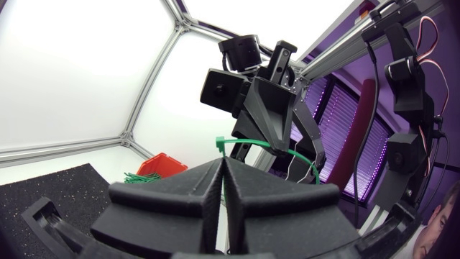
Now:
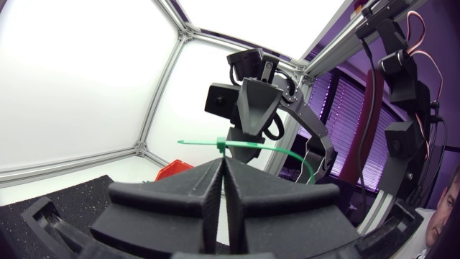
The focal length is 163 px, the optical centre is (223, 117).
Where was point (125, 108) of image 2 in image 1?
[113, 96]
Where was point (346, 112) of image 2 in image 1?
[337, 119]
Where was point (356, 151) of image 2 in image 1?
[345, 159]
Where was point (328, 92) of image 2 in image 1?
[321, 97]
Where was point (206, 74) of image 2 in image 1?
[199, 67]
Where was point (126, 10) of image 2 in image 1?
out of view
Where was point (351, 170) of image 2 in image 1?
[339, 177]
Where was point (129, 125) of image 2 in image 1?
[116, 114]
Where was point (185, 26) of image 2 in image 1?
[183, 17]
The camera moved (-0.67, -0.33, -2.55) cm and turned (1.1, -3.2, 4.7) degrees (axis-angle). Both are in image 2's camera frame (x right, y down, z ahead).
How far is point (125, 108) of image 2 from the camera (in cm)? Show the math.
Match in image 1: (113, 96)
Lens distortion: too large to triangulate
Depth by eye ≈ 68.4 cm
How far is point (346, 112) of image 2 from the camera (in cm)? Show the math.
Match in image 1: (337, 119)
Lens distortion: too large to triangulate
Depth by eye ≈ 230.0 cm
